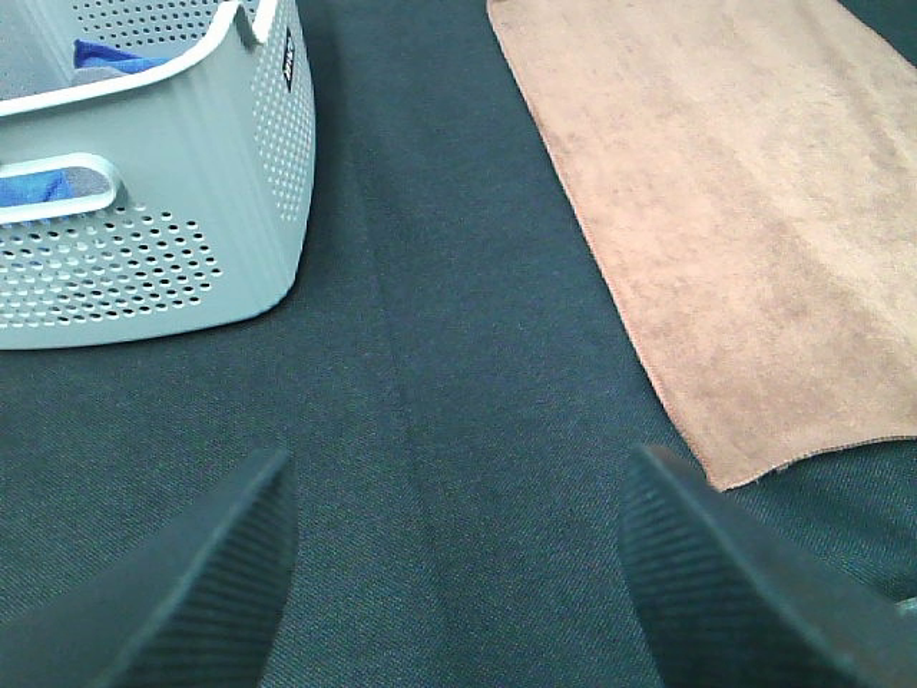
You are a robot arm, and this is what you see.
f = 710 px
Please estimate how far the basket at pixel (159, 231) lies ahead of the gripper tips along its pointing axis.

approx. 290 millimeters

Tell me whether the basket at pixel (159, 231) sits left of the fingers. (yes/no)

yes

